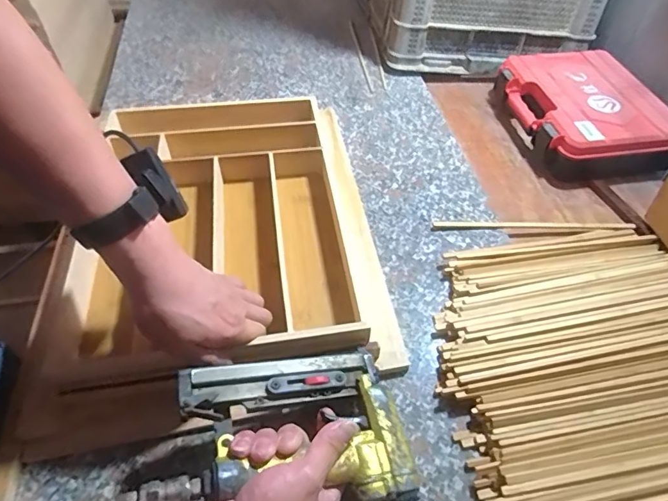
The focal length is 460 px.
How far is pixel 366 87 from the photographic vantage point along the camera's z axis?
90.0cm

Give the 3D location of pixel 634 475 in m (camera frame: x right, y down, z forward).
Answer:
(0.275, 0.206, 0.406)

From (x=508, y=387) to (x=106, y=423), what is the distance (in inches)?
15.99

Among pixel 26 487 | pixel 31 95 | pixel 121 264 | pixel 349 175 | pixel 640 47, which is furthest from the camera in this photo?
pixel 640 47

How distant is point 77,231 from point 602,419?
513 mm

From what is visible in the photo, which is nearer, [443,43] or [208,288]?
[208,288]

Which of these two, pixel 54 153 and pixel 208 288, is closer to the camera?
pixel 54 153

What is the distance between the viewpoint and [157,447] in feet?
1.493

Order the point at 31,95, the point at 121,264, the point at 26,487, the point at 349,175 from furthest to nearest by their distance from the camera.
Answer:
the point at 349,175 > the point at 26,487 > the point at 121,264 > the point at 31,95

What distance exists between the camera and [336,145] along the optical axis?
2.485 feet

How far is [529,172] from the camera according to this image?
0.754 metres

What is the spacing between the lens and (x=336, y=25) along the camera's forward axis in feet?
3.713

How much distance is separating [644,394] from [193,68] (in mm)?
932

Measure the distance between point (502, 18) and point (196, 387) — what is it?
0.879 metres

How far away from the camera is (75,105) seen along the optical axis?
0.353 metres

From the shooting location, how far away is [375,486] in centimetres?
38.1

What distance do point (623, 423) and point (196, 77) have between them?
2.945ft

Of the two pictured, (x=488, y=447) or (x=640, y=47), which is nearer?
(x=488, y=447)

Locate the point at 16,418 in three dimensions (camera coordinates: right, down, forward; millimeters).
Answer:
(-299, 159, 446)

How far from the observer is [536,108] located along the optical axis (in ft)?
2.564

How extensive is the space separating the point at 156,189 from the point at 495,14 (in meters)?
0.780

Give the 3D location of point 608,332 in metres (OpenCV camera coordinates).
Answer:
(0.312, 0.094, 0.507)

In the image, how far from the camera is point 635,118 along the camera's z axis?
729mm
